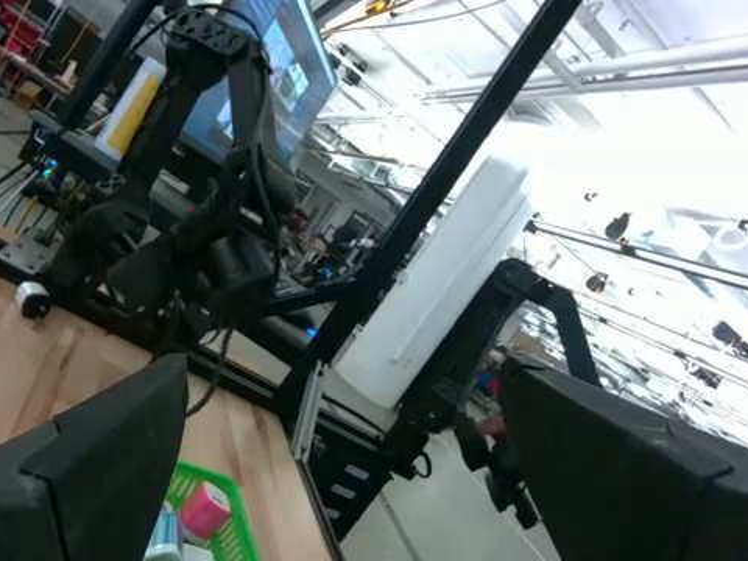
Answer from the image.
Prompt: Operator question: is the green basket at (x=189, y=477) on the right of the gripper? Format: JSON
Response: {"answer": false}

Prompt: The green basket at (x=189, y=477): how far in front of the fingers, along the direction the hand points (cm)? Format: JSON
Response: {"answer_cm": 22.8}

